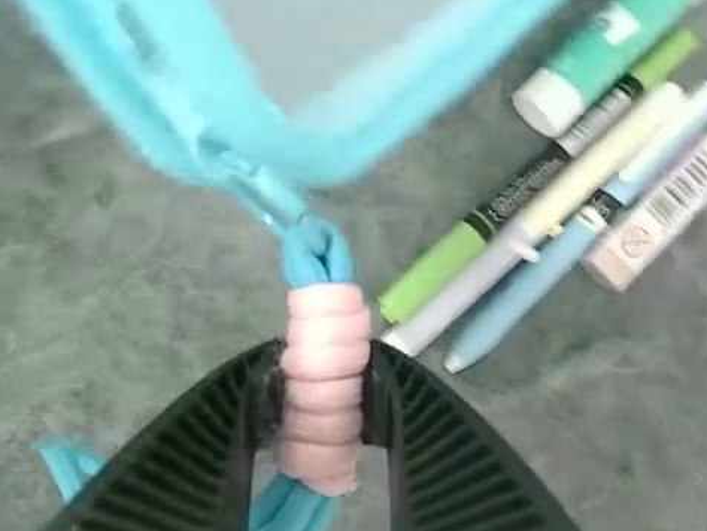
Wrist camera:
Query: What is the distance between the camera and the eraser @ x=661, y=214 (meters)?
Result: Relative to the camera, the eraser @ x=661, y=214 sits at a depth of 0.226 meters.
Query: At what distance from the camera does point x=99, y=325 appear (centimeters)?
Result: Point x=99, y=325 appears at a camera distance of 22.0 centimeters.
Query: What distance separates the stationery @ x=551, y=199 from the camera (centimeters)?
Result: Relative to the camera, the stationery @ x=551, y=199 sits at a depth of 22.6 centimeters.
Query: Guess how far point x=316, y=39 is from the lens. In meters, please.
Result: The z-distance from the camera to point x=316, y=39 is 0.216 meters.
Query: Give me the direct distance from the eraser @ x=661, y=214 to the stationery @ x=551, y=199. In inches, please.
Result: The real-world distance between the eraser @ x=661, y=214 and the stationery @ x=551, y=199 is approximately 1.5 inches.
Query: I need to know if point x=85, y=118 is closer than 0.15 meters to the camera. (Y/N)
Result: N.
